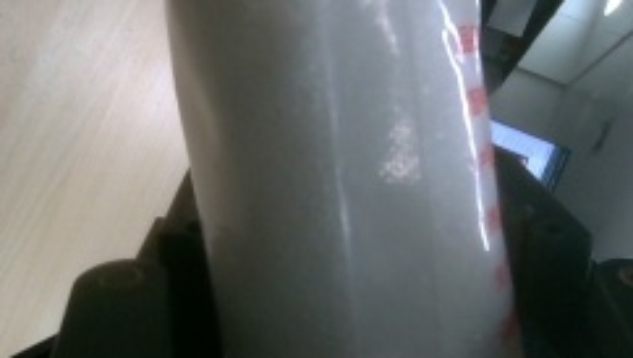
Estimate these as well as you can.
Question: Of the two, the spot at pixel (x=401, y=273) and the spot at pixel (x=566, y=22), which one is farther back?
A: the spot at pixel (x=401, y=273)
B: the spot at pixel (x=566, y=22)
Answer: B

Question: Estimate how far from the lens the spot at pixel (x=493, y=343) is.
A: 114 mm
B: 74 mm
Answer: B

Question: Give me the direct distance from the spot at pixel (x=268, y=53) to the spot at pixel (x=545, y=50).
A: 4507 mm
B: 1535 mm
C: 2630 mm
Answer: A

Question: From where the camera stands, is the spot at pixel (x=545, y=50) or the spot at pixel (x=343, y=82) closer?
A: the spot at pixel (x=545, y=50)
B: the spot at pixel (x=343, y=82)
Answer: B

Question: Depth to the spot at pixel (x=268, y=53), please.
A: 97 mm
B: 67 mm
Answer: B

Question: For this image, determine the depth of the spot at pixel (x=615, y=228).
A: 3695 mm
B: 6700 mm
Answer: A

